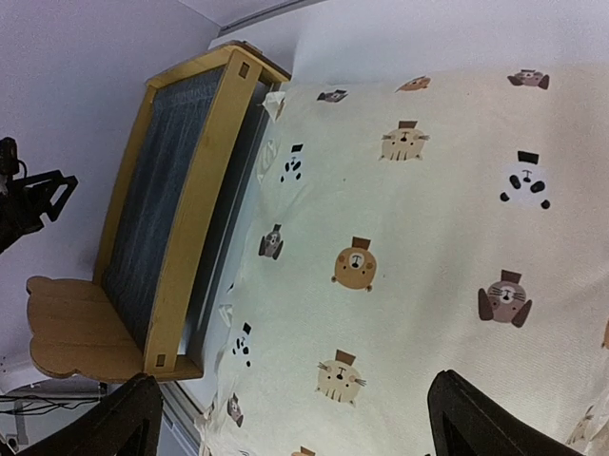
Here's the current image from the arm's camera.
From the surface at column 61, row 189 to the surface at column 492, row 49 it is 681 mm.
Looking through the camera, the surface at column 564, row 146 is about 134 mm away.
The surface at column 58, row 349 is at a depth of 362 mm.
Between the surface at column 67, row 88 and the surface at column 552, row 299, the distance is 812 mm.
Seen from the camera, the surface at column 61, row 189 lies at a depth of 489 mm.
From the lens, the surface at column 67, row 88 is about 533 mm away.
